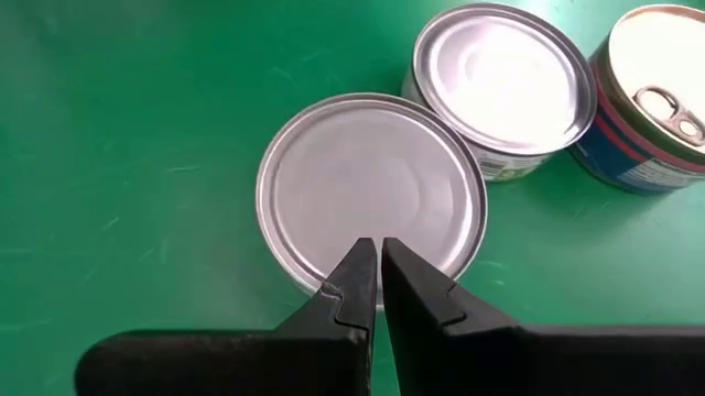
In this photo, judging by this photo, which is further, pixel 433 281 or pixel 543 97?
pixel 543 97

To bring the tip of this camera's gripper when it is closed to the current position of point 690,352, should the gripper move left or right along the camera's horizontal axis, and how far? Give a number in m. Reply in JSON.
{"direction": "right", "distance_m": 0.023}

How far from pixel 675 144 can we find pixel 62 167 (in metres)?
0.273

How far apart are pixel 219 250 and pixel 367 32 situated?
0.152 m

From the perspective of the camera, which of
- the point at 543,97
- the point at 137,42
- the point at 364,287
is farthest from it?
the point at 137,42

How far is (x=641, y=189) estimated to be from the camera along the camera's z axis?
18.2 centimetres

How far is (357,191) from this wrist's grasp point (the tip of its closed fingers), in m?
0.033

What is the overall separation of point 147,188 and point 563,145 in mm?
188

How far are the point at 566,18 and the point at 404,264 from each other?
0.806ft

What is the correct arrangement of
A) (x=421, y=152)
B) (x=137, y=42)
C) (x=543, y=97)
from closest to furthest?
(x=421, y=152) < (x=543, y=97) < (x=137, y=42)

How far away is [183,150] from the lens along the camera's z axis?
174 millimetres

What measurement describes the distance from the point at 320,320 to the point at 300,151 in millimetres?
88

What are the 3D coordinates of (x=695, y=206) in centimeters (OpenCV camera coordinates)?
(19.1, 0.8, 19.2)

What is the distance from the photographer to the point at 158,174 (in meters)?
0.168

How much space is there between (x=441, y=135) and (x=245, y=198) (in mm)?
94

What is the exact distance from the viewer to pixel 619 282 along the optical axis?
0.173 m

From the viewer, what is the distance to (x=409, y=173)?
0.139m

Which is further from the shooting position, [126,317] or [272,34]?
[272,34]

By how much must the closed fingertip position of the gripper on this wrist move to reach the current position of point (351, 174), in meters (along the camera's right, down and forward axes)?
(-0.009, -0.025, 0.028)

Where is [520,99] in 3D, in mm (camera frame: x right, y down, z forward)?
(79, -43, 162)

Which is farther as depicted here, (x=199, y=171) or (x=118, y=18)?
(x=118, y=18)

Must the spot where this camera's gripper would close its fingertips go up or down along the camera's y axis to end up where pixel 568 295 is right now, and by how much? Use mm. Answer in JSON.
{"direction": "down", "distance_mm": 31}

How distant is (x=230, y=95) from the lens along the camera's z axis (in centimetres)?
18.8

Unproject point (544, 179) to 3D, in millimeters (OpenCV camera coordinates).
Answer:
(105, -7, 188)

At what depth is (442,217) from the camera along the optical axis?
0.448 ft

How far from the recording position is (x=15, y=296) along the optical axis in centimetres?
14.3

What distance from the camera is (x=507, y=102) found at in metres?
0.161
